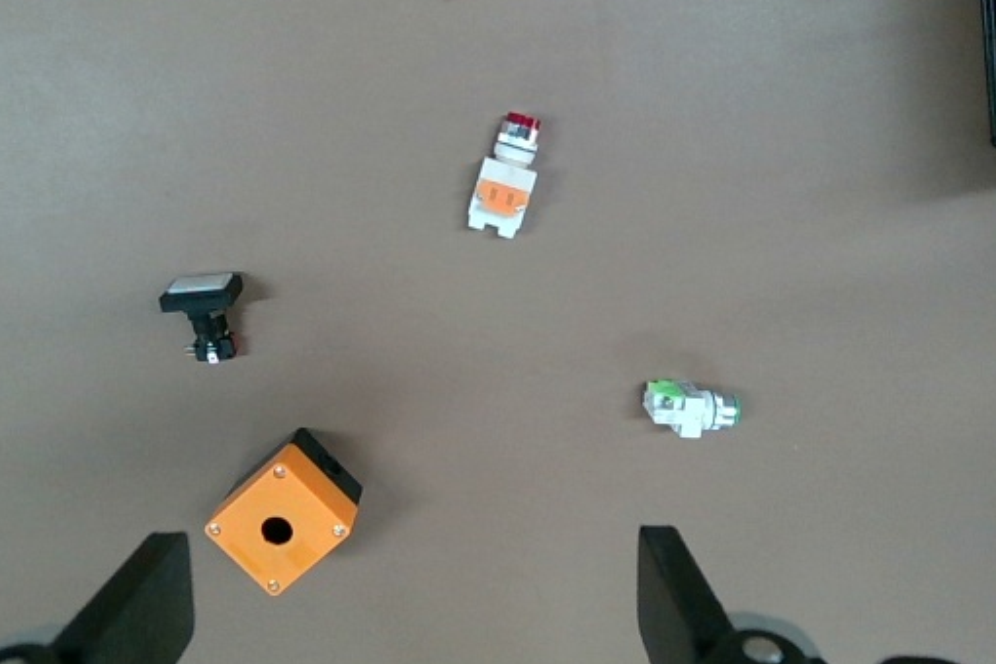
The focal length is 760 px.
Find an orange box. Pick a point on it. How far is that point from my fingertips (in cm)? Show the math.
Where the fingertips would meet: at (419, 546), depth ≈ 16.4 cm
Orange box: at (290, 514), depth ≈ 51.4 cm
Ahead = object depth - fingertip depth = 51.4 - 16.4 = 35.0 cm
Right of the fingertips ≈ -11.0 cm
Down from the fingertips ≈ 11.1 cm
Straight-line distance = sqrt(ahead^2 + right^2 + down^2) = sqrt(35.0^2 + (-11.0)^2 + 11.1^2) = 38.3 cm
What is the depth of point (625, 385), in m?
0.561
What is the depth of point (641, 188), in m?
0.534
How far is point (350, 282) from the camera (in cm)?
54.9
